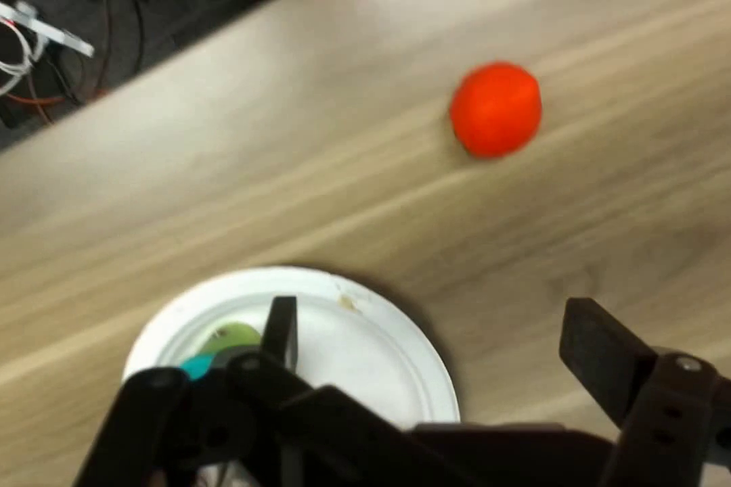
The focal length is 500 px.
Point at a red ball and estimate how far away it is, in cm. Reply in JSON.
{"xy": [496, 110], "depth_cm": 23.7}
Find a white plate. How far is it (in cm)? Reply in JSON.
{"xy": [367, 352], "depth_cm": 31.9}
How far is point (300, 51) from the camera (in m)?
0.273
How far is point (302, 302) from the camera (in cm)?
30.9
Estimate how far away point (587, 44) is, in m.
0.259
